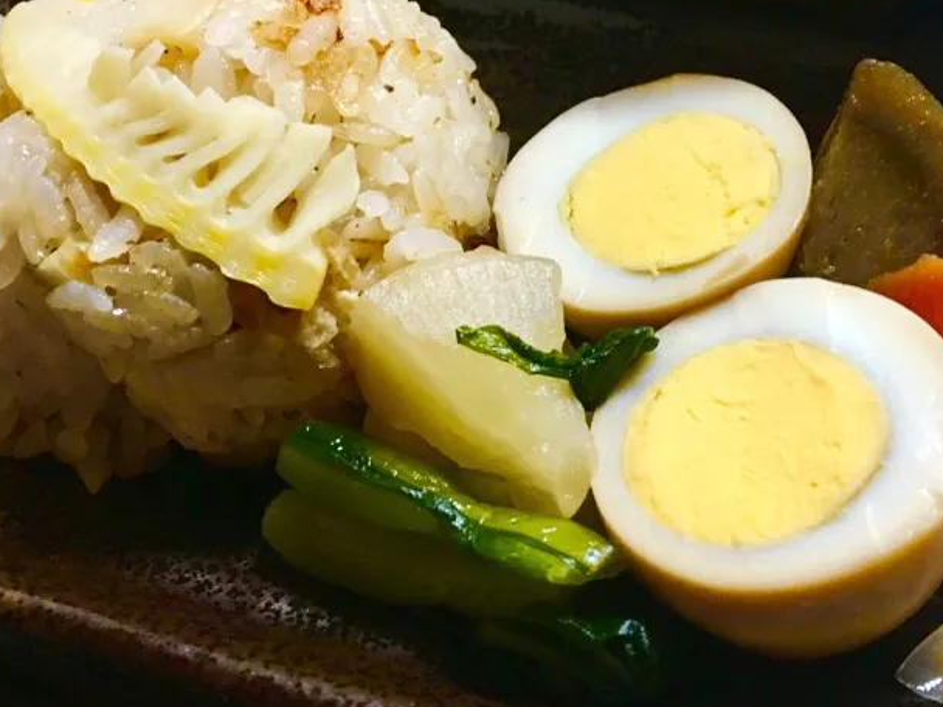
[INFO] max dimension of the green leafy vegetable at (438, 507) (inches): 1.6
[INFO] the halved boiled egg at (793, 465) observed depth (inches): 9.5
